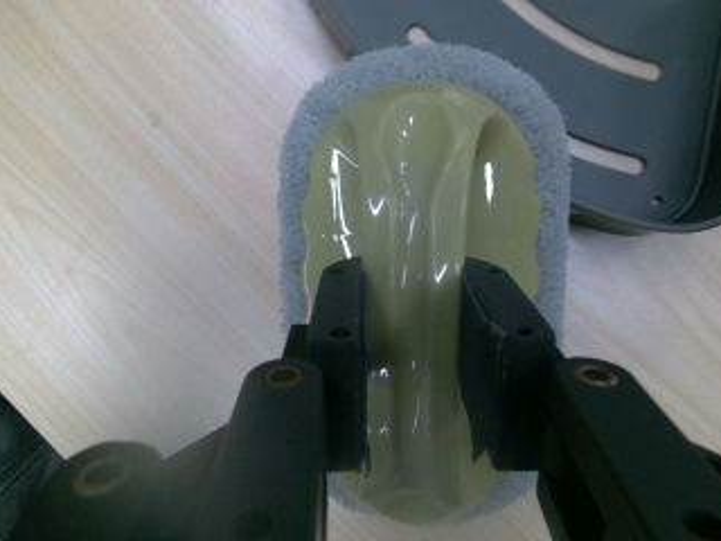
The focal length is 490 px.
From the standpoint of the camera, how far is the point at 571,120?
20.9cm

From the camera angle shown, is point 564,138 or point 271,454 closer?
point 271,454

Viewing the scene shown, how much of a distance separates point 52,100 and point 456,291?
0.23m

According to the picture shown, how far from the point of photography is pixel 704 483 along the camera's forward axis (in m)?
0.05

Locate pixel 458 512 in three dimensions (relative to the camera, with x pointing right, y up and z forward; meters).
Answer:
(0.021, -0.052, 0.105)

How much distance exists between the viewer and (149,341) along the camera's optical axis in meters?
0.23

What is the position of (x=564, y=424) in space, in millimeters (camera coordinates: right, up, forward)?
(29, -22, 68)

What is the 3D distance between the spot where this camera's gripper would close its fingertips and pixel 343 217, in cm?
2.3

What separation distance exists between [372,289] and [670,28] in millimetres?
197

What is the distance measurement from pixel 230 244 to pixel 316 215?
12.0 centimetres

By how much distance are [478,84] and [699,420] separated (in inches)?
7.56

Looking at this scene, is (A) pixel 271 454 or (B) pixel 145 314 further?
(B) pixel 145 314

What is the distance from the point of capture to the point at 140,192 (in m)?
0.23

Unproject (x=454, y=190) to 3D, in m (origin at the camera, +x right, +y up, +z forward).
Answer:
(0.019, 0.016, 0.099)

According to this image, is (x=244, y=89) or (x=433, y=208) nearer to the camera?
(x=433, y=208)

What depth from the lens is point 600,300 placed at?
214 mm

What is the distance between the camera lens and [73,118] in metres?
0.23

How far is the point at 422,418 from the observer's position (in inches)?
3.79

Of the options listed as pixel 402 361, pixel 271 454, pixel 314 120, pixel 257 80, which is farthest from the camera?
pixel 257 80

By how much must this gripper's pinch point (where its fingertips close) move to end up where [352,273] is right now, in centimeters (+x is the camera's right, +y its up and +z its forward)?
(-1.2, 0.6, -1.7)

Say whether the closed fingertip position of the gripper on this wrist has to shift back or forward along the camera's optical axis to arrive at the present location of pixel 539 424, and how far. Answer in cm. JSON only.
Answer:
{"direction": "back", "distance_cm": 3.4}

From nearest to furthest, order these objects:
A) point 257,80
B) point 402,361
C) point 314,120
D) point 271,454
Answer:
point 271,454
point 402,361
point 314,120
point 257,80

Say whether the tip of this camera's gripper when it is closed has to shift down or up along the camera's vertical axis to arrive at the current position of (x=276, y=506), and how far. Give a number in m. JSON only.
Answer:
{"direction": "down", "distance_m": 0.017}

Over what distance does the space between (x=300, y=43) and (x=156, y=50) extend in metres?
0.07

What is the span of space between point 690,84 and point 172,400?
0.27m

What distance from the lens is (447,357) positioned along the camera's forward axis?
0.314 feet

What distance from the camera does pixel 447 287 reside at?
0.10 m
